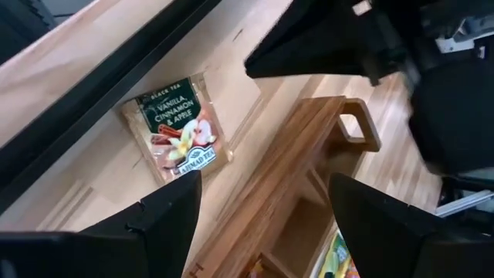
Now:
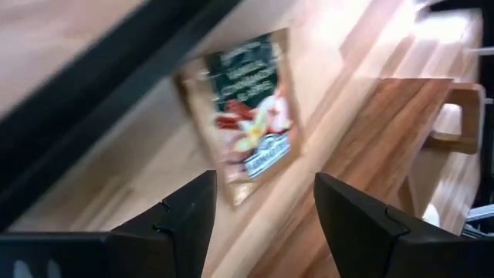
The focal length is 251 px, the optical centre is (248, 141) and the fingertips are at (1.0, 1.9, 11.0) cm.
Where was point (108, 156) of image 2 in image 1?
[74, 164]
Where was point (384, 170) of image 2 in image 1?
[292, 168]
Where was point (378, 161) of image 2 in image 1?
[290, 161]
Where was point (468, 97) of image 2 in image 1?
[357, 108]
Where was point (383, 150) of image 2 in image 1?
[294, 153]
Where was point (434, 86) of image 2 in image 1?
[333, 101]
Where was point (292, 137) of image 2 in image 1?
[217, 148]
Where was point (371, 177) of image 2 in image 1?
[282, 175]
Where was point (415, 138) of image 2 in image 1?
[314, 142]
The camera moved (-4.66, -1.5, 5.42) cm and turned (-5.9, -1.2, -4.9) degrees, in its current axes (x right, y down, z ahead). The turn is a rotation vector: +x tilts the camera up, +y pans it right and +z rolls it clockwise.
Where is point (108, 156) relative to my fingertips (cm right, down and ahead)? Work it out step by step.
Match in image 1: (74, 164)
Lens distortion: small
With the camera's turn undone = (74, 164) rotated by (5.9, 1.2, 4.9) degrees = (82, 123)
Disparity in y = 123 − 156 = -33 px
Pixels from centre = 123 − 141 = -18 px
Depth = (focal length × move down − pixels from centre × move ahead) ÷ disparity = (251 × (-1.5) − (-18) × 5.42) ÷ (-33) = (-376.5 − (-97.56)) ÷ (-33) = -278.94 ÷ (-33) = 8.5 cm
Right of the camera = (x − centre x) × depth ÷ focal length = (108 − 248) × 8.5 ÷ 251 = -4.7 cm
Down from the camera = (y − centre y) × depth ÷ focal length = (156 − 141) × 8.5 ÷ 251 = 0.5 cm
Offset = (right, down, depth) − fingertips = (-4.7, 0.5, 8.5) − (1.0, 1.9, 11.0) = (-5.7, -1.4, -2.5) cm
Between the fingers? no
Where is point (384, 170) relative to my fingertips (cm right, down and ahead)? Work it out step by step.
Match in image 1: (292, 168)
Lens distortion: small
With the camera's turn undone = (292, 168) rotated by (5.9, 1.2, 4.9) degrees = (296, 146)
Disparity in x = 296 − 384 = -88 px
Pixels from centre = 296 − 248 = 48 px
Depth = (focal length × move right − pixels from centre × move ahead) ÷ disparity = (251 × (-4.66) − 48 × 5.42) ÷ (-88) = (-1169.66 − 260.16) ÷ (-88) = -1429.82 ÷ (-88) = 16.2 cm
Right of the camera = (x − centre x) × depth ÷ focal length = (384 − 248) × 16.2 ÷ 251 = 8.8 cm
Down from the camera = (y − centre y) × depth ÷ focal length = (170 − 141) × 16.2 ÷ 251 = 1.9 cm
Offset = (right, down, depth) − fingertips = (8.8, 1.9, 16.2) − (1.0, 1.9, 11.0) = (7.8, 0.0, 5.2) cm
Between the fingers? no
